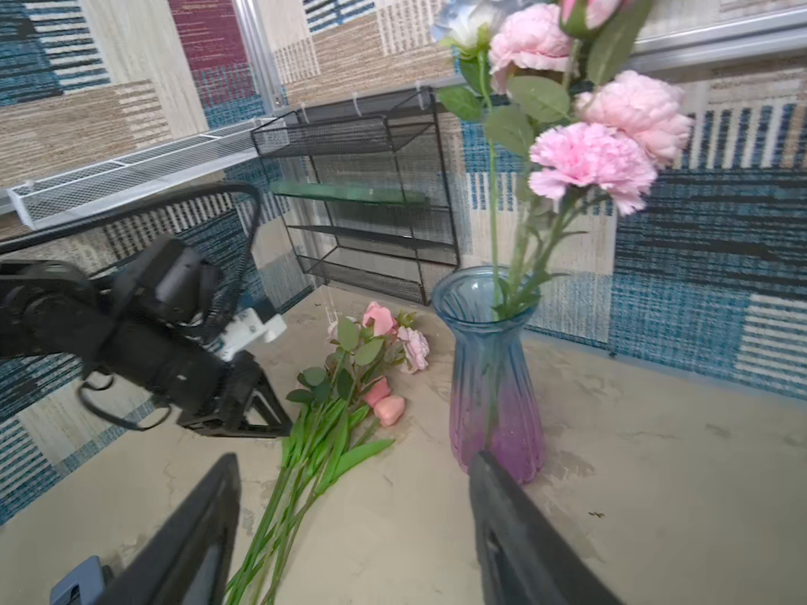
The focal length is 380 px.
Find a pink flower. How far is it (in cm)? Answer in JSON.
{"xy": [635, 104], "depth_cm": 26.7}
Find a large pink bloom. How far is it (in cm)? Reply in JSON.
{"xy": [530, 43], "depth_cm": 30.5}
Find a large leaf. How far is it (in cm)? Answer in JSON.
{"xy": [541, 94], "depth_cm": 29.9}
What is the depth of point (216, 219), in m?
0.803
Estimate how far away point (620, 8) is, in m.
0.269
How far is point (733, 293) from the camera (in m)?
0.469
